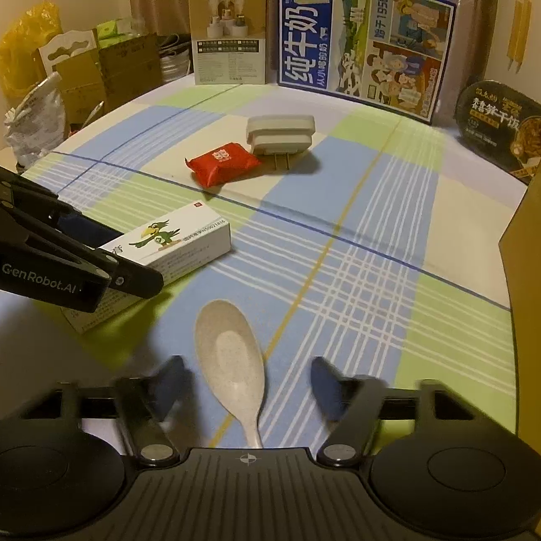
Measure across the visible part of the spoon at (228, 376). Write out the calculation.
Real span ~ 2.8 cm
Edge pixels: (207, 384), (263, 365)
Span in the image = sqrt((263 - 207)**2 + (384 - 365)**2) = 59 px
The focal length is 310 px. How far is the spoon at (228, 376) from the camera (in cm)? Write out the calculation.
Distance = focal length * real span / span in the image = 310 * 2.8 / 59 = 14.7 cm
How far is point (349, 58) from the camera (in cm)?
37.8
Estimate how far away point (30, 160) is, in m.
0.819
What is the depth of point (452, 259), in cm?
21.9
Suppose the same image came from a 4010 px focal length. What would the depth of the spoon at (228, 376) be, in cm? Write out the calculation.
Distance = focal length * real span / span in the image = 4010 * 2.8 / 59 = 190.3 cm
